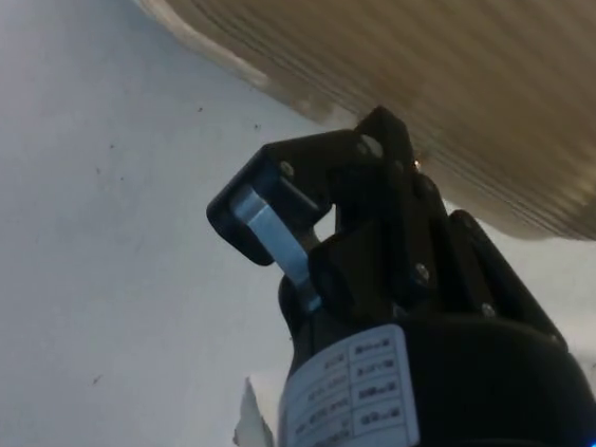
Looking through the camera, point <284, 118> is about 20 inches away.
Point <225, 105> appears at a camera distance of 19 inches.
A straight line from point <225, 105> to point <108, 164> would be 4 inches long.
